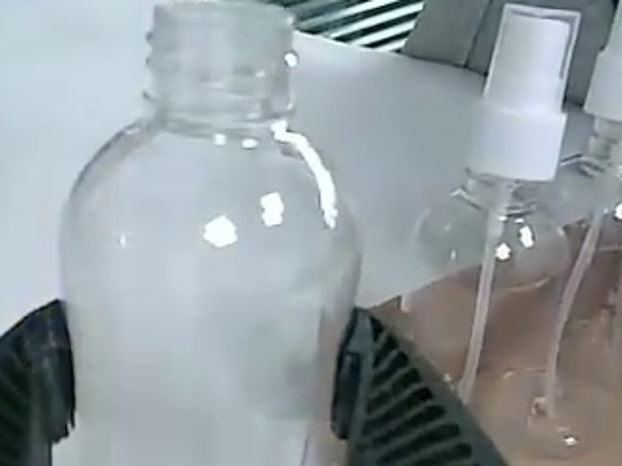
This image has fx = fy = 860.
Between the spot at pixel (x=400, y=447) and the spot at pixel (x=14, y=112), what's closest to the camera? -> The spot at pixel (x=400, y=447)
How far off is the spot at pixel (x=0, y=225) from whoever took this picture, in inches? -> 16.1 inches
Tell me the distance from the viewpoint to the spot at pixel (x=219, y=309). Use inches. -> 4.7 inches
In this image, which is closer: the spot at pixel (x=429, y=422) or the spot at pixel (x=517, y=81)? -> The spot at pixel (x=429, y=422)
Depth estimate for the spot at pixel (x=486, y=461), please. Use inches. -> 4.0 inches
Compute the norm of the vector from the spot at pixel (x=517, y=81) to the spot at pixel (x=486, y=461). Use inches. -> 5.9 inches
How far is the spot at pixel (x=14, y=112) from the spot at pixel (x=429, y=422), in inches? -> 18.3 inches
